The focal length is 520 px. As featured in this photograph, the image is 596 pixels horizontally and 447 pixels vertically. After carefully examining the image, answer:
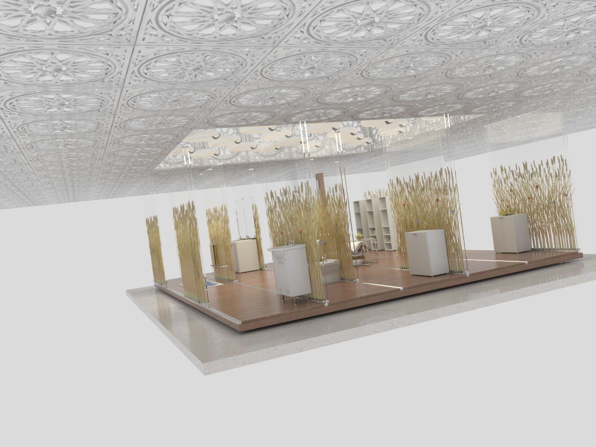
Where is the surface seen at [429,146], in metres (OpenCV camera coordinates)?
(2.17, -1.27, 8.49)

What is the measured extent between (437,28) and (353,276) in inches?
193

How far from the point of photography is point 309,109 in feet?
25.0

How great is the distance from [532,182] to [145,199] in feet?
29.9

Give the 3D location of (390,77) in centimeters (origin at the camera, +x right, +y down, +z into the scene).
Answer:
(114, -180, 634)

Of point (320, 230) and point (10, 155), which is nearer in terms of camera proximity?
point (10, 155)

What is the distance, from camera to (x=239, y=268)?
43.1ft

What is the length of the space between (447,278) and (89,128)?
5.64 m

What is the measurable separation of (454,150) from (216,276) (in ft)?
31.9

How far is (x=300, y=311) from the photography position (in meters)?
6.96

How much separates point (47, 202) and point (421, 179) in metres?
13.5

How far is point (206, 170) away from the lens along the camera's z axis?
1211 cm

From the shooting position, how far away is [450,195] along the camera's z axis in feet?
26.8

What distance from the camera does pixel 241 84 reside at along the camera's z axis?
5.77 metres

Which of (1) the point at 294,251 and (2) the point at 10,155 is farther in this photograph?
(2) the point at 10,155

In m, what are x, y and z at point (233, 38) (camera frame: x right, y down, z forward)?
(-0.54, -1.56, 4.34)

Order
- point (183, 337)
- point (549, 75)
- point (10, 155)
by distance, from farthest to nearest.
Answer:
point (10, 155) → point (549, 75) → point (183, 337)

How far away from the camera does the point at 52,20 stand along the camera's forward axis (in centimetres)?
354

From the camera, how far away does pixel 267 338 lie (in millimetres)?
6212

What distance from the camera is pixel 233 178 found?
14.6m

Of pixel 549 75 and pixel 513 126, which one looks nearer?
pixel 549 75

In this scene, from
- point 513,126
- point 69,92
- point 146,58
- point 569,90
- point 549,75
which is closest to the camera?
point 146,58

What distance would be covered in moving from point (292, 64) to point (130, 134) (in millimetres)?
3523
